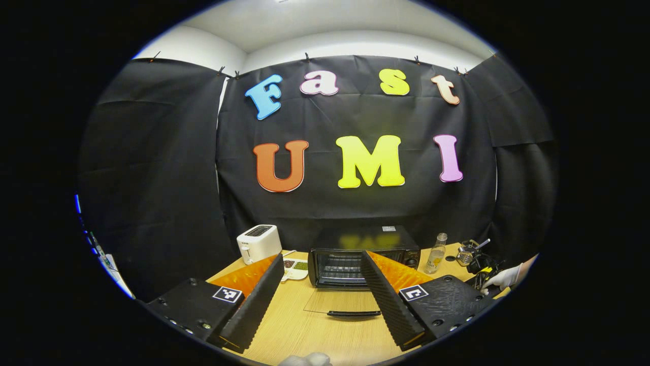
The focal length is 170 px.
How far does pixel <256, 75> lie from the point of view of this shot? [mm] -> 785
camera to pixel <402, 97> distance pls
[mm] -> 718
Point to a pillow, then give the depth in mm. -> not in the image
